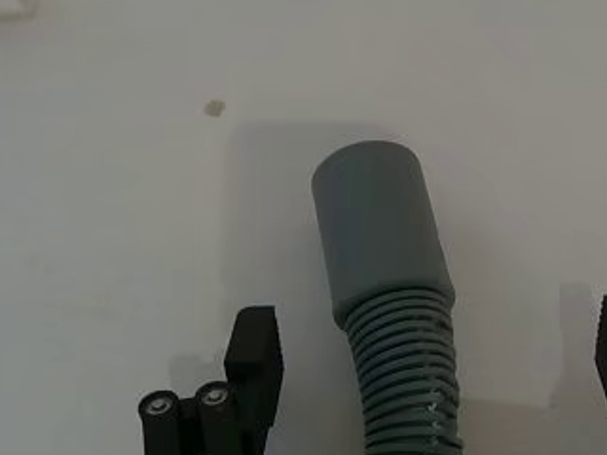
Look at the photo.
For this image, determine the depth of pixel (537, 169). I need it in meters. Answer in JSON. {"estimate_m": 0.191}
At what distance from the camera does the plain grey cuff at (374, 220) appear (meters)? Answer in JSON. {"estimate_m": 0.156}
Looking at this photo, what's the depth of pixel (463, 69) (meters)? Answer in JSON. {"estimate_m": 0.207}
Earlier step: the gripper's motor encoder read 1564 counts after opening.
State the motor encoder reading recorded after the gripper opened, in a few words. 1564 counts
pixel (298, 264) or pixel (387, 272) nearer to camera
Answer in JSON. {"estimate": "pixel (387, 272)"}
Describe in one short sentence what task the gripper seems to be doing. The gripper seems to be positioning itself to grasp the end of a ribbed hose.
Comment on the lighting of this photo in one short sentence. The lighting is dim, with soft shadows on the pale surface.
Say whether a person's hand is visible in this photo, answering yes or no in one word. No
